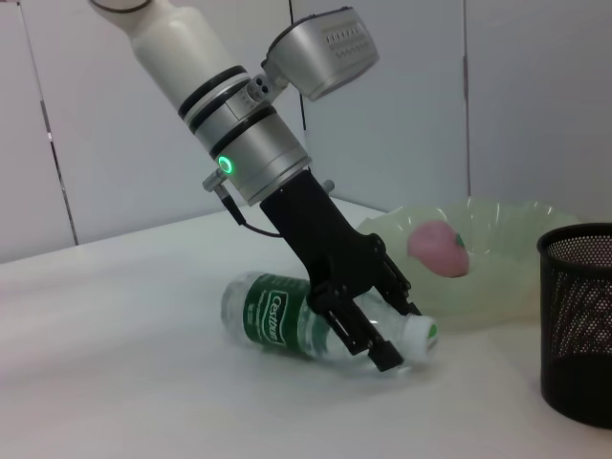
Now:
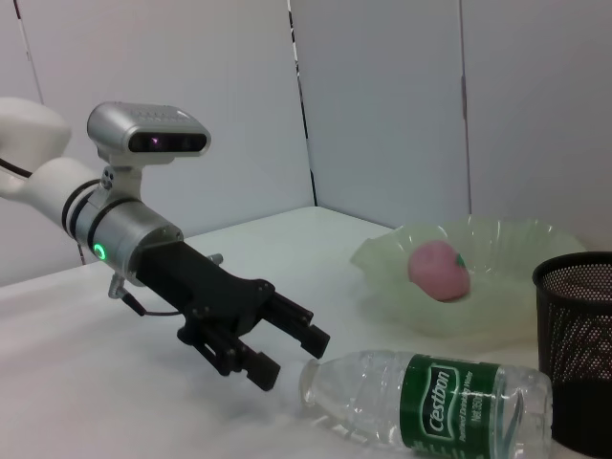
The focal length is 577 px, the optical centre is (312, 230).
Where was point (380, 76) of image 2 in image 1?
[379, 58]
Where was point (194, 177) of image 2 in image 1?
[190, 159]
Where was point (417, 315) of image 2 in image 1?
[418, 291]
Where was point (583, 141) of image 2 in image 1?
[585, 120]
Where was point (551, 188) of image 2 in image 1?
[551, 169]
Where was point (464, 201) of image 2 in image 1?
[463, 183]
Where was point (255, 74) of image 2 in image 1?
[253, 56]
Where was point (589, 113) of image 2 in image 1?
[592, 91]
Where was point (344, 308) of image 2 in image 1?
hidden
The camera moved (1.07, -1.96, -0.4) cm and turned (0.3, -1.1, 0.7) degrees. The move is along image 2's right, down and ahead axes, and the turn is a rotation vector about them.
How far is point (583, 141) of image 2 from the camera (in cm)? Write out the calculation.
In image 1: (585, 120)
Lens distortion: small
Corrected for the turn = (585, 120) rotated by (-0.3, 1.1, -0.7) degrees = (597, 119)
Parallax in y = 119 − 141 = -22 px
Pixels from centre = 119 − 230 = -111 px
Depth = (focal length × move down − pixels from centre × move ahead) ÷ parallax = (577 × (-1.96) − (-111) × (-0.4)) ÷ (-22) = (-1130.92 − 44.4) ÷ (-22) = -1175.32 ÷ (-22) = 53.4 cm
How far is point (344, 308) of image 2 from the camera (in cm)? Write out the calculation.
In image 1: hidden, so can't triangulate
Depth by eye ≈ 60.8 cm
